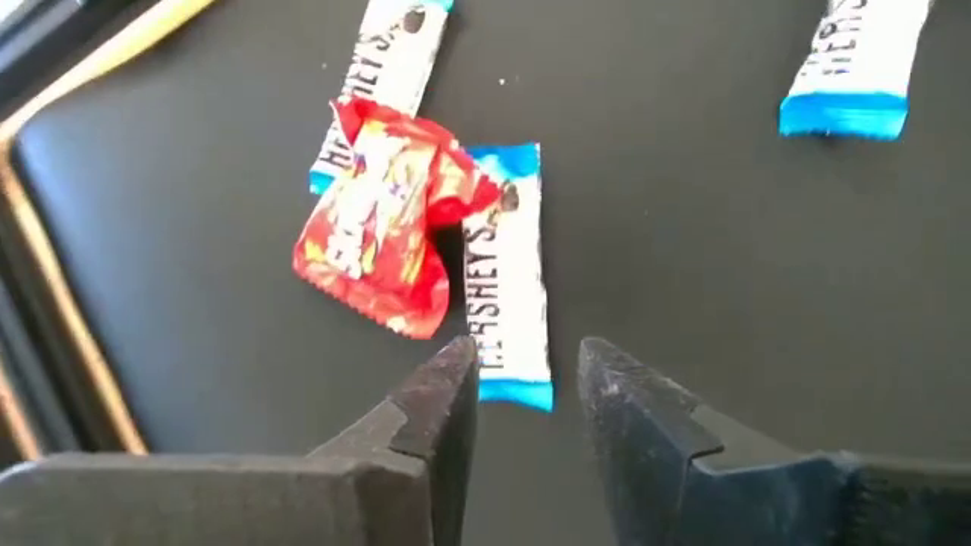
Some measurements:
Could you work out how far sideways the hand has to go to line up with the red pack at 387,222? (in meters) Roughly 0.045 meters left.
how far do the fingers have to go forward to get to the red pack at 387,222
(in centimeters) The red pack at 387,222 is 7.0 centimeters ahead.
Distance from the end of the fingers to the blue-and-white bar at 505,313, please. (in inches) Approximately 2.7 inches.
